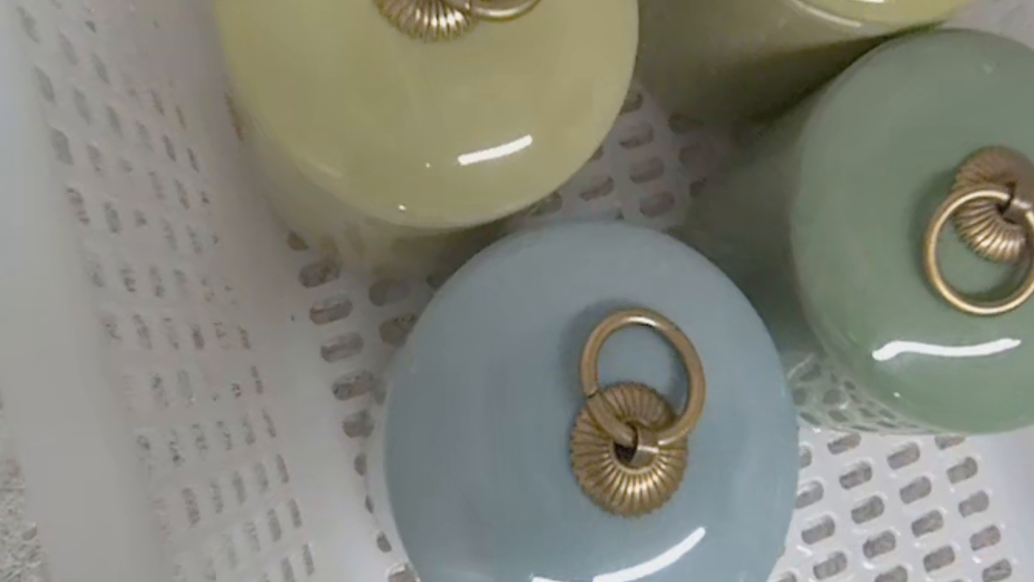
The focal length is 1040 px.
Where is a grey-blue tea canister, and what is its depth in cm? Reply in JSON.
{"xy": [587, 454], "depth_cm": 17.9}
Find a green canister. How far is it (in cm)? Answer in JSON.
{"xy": [926, 235], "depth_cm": 20.2}
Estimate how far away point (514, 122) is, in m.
0.19
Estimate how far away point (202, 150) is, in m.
0.25
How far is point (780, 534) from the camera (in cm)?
19.4
